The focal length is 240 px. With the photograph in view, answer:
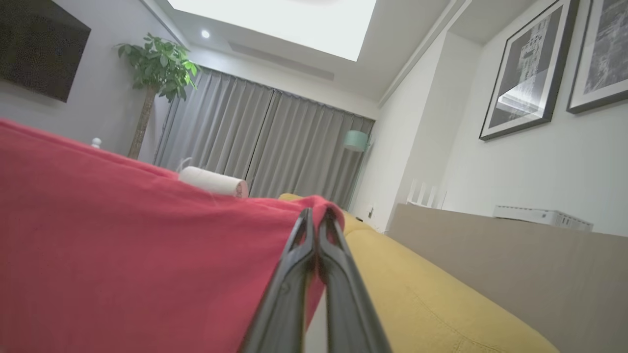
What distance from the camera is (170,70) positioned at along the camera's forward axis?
106.60 inches

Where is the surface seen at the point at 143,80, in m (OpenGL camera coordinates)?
(-1.959, 1.329, -2.716)

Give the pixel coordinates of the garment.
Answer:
(147, 255)

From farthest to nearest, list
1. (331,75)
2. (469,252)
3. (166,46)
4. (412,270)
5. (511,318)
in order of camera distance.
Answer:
(331,75)
(166,46)
(469,252)
(412,270)
(511,318)

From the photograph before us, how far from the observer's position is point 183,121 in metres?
3.548

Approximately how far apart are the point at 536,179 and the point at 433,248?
46.8 cm

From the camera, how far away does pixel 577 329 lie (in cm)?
42.4

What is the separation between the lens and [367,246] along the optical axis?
39.65 inches

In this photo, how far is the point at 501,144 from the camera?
116.9 cm

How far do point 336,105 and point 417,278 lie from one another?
129.89 inches

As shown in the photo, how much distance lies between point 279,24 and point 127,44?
160.8 cm

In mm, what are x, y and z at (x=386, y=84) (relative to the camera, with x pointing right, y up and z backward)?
(898, 1397, -3009)

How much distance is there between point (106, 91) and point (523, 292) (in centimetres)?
353.6

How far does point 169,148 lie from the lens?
3553mm

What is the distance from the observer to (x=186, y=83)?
9.711 feet

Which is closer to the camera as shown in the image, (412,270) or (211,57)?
(412,270)

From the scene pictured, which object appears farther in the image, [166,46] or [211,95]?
[211,95]

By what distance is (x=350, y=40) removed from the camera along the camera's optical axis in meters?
2.448

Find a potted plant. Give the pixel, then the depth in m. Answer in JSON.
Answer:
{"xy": [157, 63], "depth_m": 2.612}
